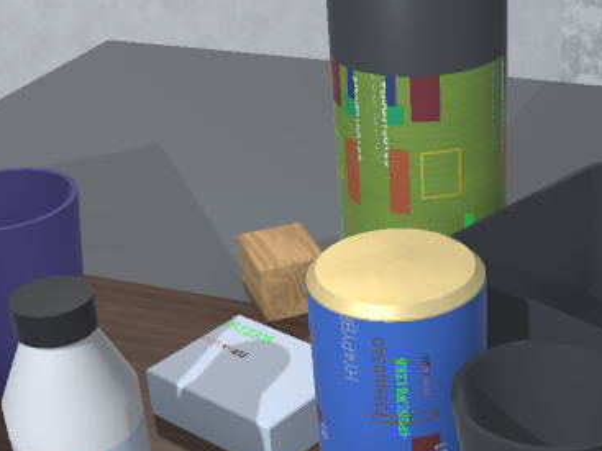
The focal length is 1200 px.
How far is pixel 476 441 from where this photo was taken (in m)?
0.438

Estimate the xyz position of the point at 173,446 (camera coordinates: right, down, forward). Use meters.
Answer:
(-0.061, 0.106, 0.576)

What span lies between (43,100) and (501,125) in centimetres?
53.4

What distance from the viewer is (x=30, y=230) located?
56.6 cm

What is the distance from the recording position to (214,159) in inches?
34.87

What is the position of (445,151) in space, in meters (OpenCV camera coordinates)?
(0.069, -0.035, 0.575)

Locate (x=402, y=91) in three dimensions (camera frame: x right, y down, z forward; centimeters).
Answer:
(4.7, -6.3, 56.3)

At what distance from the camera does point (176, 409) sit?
1.917 feet

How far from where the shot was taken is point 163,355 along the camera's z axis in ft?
2.134

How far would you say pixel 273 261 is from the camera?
0.662 meters

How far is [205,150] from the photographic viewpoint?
2.964 feet

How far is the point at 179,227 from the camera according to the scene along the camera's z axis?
79.0 cm

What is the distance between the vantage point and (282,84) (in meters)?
1.020
